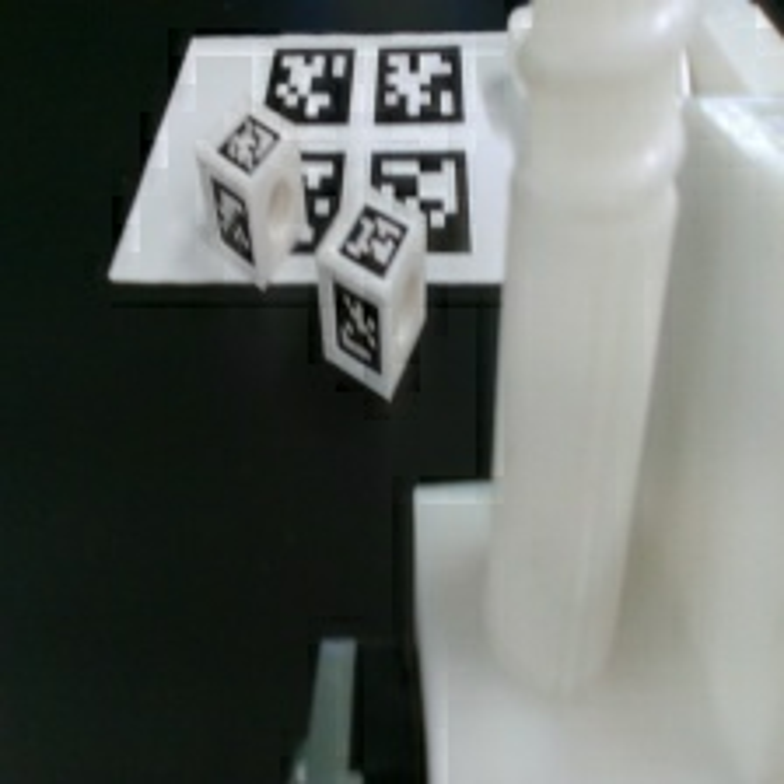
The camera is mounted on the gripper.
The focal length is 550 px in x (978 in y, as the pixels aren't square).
Please report the distance between the lens and the small tagged white block at (372,260). (Unit: inches) Just the number.

7.9

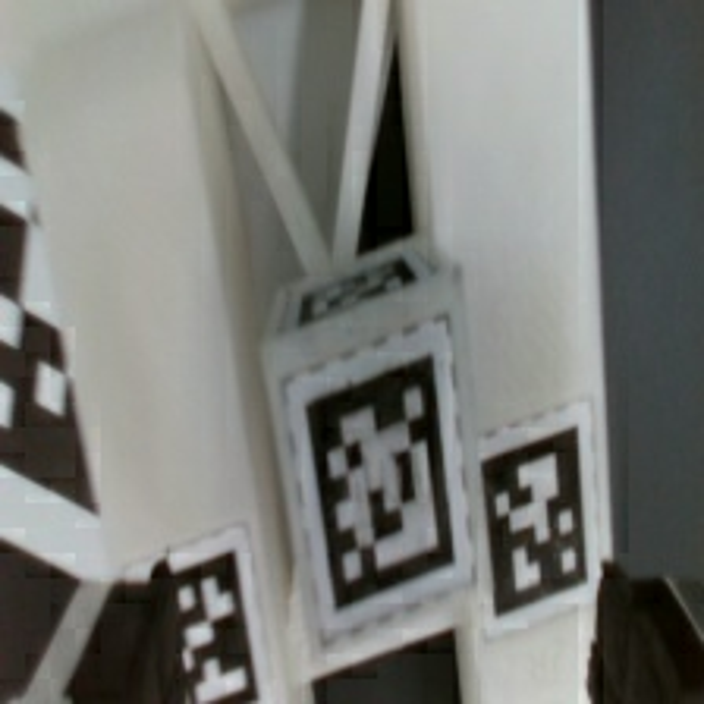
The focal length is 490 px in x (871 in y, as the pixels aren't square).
Please report the distance between the lens and the chunky block at (366,366). (Unit: inches) Just the number.

3.0

